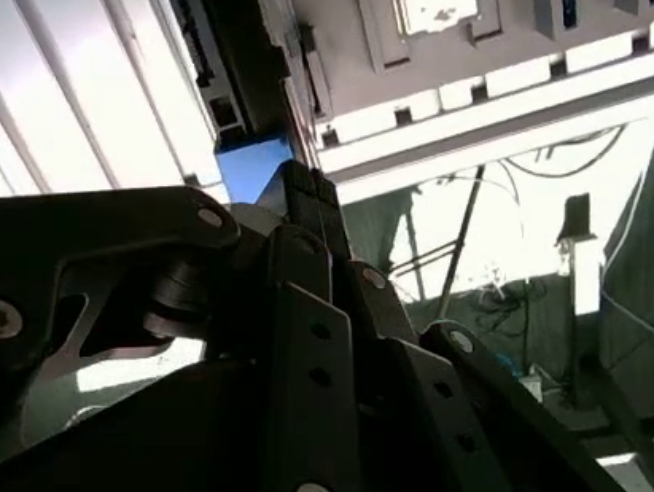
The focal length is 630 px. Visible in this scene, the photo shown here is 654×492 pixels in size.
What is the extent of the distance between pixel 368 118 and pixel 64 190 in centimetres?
17.7

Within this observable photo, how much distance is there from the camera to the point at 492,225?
1375 mm

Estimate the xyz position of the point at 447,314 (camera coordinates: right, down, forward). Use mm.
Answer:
(274, 158, 1487)

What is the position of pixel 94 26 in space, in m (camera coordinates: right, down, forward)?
(-0.114, -0.108, 0.297)

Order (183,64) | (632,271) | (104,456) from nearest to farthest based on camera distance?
1. (104,456)
2. (183,64)
3. (632,271)

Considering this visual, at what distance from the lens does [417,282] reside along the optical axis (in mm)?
1433

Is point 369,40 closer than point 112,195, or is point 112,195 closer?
point 112,195

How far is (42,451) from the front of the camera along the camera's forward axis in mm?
63

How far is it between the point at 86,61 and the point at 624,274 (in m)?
1.424

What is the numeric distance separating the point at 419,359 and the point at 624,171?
4.534 ft

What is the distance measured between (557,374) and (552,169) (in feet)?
1.876

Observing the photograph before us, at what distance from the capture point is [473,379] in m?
0.115

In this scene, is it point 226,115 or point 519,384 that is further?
point 226,115

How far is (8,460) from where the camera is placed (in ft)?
0.199

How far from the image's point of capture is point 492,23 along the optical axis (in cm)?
30.0

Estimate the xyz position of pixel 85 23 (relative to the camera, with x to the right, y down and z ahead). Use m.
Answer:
(-0.118, -0.109, 0.296)

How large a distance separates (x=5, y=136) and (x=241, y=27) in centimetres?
22.5

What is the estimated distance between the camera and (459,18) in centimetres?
29.4

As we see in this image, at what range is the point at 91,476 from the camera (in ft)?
0.207

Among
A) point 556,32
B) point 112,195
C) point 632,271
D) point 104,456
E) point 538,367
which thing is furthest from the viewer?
point 538,367

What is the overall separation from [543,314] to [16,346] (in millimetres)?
1550

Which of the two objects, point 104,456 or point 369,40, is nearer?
point 104,456

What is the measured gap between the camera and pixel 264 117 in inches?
6.62
